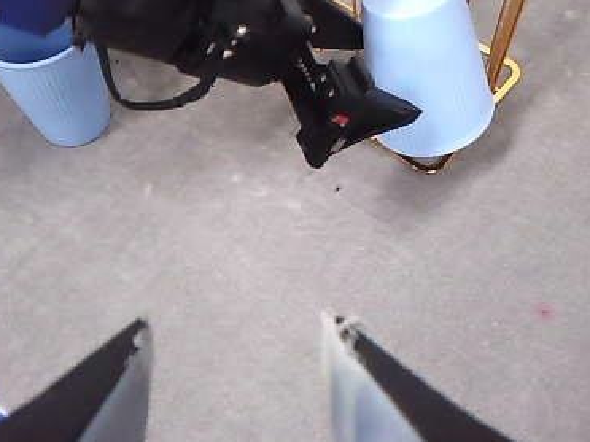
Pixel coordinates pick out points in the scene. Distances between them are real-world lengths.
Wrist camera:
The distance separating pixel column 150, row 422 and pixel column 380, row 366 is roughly 14.2 inches.
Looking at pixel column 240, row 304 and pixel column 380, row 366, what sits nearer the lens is pixel column 380, row 366.
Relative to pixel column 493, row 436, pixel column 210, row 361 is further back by 14.4 inches.
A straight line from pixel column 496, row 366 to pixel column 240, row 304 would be 6.5 inches long.
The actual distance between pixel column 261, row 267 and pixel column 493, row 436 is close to 15.7 inches.
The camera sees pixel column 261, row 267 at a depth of 19.3 inches.
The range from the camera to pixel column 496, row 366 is 18.1 inches.
